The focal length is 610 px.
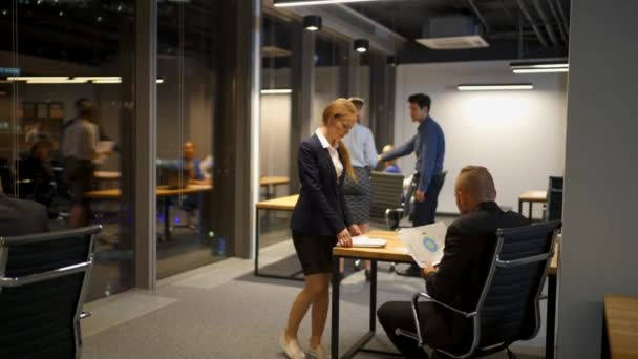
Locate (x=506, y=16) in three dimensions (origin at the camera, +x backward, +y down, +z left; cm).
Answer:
(-1034, -276, -316)

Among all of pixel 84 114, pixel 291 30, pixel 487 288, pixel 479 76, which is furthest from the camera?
pixel 479 76

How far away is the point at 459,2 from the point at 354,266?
5.01m

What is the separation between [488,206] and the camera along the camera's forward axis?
8.80 ft

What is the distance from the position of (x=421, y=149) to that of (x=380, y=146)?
5583mm

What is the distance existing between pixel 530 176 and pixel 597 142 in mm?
8865

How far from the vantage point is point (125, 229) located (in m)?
5.19

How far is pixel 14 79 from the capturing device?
3.98 metres

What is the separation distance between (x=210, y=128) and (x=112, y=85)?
1599 millimetres

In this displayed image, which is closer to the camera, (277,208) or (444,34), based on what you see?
(277,208)

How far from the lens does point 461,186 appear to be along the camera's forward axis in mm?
2777

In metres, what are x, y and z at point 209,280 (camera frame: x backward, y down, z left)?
(-5.68, 0.94, 1.02)

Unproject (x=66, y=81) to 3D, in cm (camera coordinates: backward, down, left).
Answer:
(-442, -71, 182)

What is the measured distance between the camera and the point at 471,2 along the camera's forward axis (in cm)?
814

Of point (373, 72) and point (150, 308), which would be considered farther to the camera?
point (373, 72)

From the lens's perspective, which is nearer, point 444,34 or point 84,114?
point 84,114

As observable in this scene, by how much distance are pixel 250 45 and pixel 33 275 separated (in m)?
4.93

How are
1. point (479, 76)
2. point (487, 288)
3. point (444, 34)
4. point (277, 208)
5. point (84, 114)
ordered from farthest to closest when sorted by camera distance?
point (479, 76), point (444, 34), point (277, 208), point (84, 114), point (487, 288)

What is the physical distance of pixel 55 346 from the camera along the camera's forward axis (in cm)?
227

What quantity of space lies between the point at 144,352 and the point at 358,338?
137cm

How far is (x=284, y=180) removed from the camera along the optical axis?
7727mm

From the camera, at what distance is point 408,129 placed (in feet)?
39.1

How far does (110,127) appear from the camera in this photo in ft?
16.4
